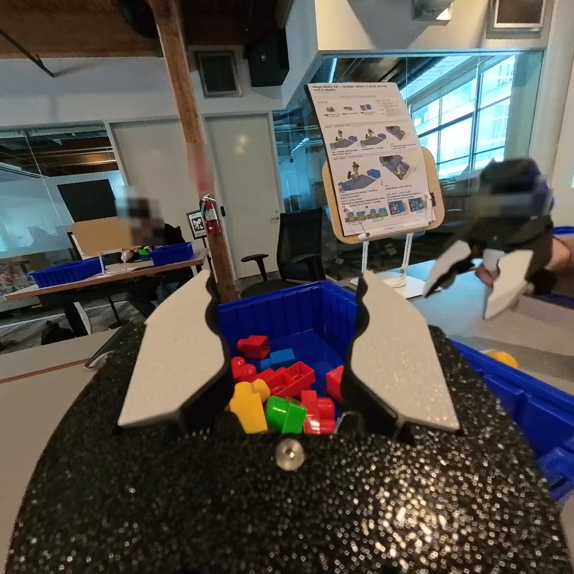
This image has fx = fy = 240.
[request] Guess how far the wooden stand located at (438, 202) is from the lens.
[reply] ~68.7 cm.
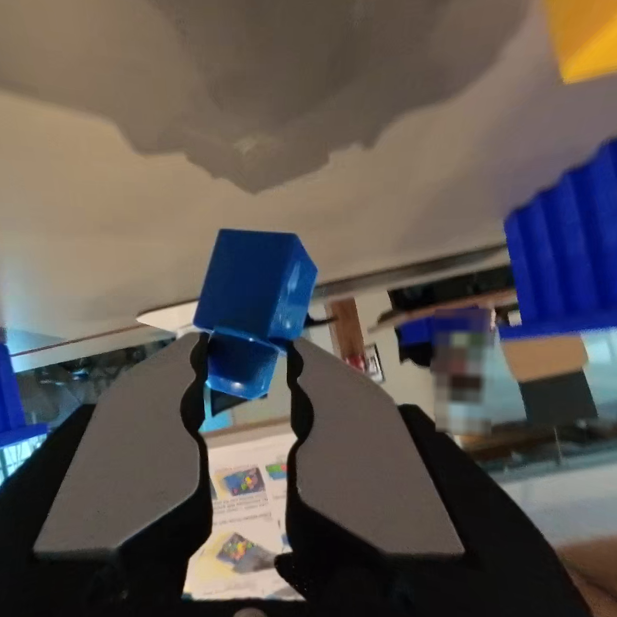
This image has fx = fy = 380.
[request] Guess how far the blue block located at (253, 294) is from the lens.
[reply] ~13.2 cm.
